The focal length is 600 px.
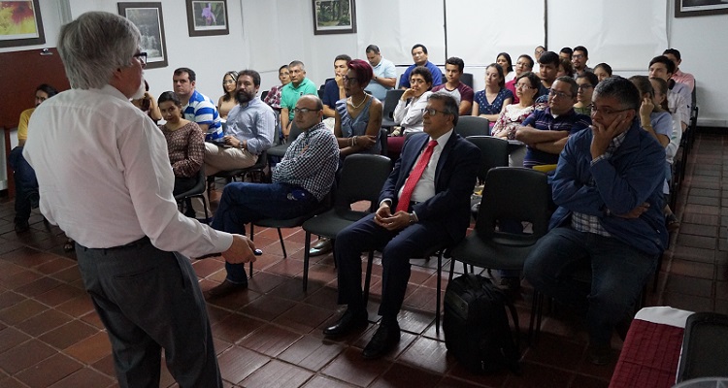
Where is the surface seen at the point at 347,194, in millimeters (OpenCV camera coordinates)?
(-96, 3, 3600)

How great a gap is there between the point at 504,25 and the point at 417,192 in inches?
222

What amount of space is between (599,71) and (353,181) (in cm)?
338

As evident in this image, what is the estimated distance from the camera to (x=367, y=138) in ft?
14.5

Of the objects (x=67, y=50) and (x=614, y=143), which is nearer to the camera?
(x=67, y=50)

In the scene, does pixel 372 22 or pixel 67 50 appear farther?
pixel 372 22

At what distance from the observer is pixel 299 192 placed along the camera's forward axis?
11.7ft

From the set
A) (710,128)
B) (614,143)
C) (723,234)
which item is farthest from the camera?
(710,128)

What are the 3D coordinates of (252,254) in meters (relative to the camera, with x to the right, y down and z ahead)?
(-0.35, 0.19, 1.87)

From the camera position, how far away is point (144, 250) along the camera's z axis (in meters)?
1.74

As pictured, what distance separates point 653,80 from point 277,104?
3.83m

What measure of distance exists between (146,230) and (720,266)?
11.3 feet

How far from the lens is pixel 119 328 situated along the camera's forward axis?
1876 mm

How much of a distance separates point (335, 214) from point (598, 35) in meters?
5.58

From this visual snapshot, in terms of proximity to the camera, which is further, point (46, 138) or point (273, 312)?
point (273, 312)

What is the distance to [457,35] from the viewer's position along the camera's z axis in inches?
336

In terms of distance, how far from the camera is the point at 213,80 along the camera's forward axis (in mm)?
8250

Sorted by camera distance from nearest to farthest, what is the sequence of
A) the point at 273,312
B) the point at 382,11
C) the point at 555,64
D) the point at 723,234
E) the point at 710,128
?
the point at 273,312 → the point at 723,234 → the point at 555,64 → the point at 710,128 → the point at 382,11

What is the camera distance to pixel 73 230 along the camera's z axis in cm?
173

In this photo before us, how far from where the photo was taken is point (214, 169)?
5.01 metres

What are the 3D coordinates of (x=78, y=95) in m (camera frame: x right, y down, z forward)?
(-0.77, -0.27, 1.62)

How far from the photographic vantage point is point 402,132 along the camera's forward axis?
550 centimetres

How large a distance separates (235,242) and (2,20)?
566 cm
